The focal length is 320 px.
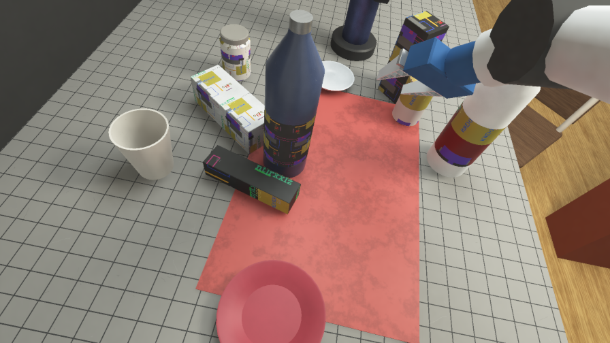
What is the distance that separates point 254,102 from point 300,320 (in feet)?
1.353

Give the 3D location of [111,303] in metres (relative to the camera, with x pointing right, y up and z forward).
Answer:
(-0.287, -0.197, 0.476)

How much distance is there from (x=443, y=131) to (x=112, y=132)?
0.615 m

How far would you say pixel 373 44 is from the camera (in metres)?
0.882

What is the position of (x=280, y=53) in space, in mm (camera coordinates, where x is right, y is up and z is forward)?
(-34, 161, 436)

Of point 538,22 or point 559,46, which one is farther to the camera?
point 538,22

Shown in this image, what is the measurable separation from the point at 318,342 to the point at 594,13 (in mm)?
473

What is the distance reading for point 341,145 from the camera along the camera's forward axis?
0.704 m

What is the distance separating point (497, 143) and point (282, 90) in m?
0.588

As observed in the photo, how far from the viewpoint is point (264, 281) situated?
0.512 m

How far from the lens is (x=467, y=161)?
2.118ft

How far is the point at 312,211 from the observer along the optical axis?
60.2 cm

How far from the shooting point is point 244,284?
19.71 inches

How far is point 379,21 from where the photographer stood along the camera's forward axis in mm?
1022

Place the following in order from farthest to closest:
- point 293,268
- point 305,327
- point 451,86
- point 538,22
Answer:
point 293,268 > point 305,327 > point 451,86 > point 538,22

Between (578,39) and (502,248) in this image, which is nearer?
(578,39)

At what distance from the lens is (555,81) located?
295 mm
